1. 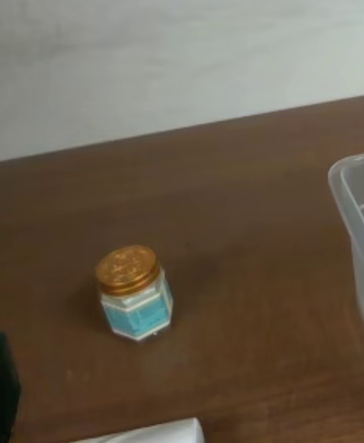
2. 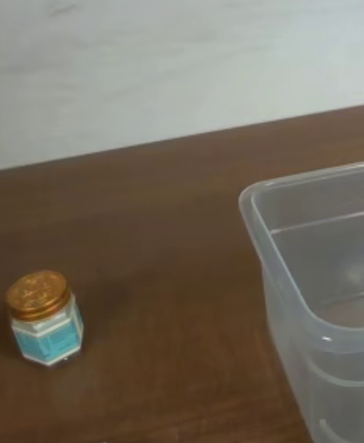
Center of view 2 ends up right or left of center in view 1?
right
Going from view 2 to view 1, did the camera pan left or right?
left
